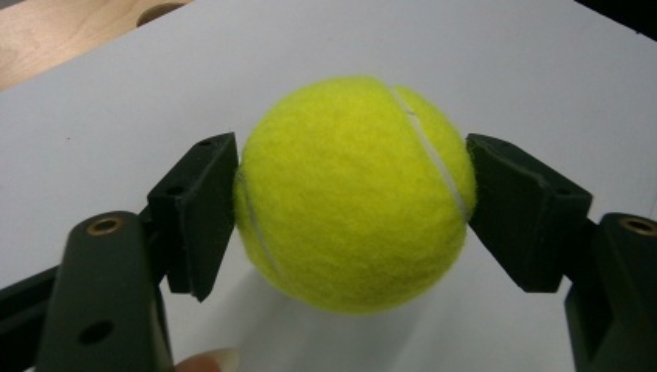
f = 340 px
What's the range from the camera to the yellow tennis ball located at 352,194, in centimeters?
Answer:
Approximately 7.7 centimeters
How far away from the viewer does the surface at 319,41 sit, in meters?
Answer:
Approximately 0.219 meters
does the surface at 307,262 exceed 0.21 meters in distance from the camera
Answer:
No
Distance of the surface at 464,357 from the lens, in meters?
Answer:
Approximately 0.137 meters
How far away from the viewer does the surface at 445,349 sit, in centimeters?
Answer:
Approximately 13.8 centimeters
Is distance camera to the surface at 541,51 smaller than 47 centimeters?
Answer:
Yes
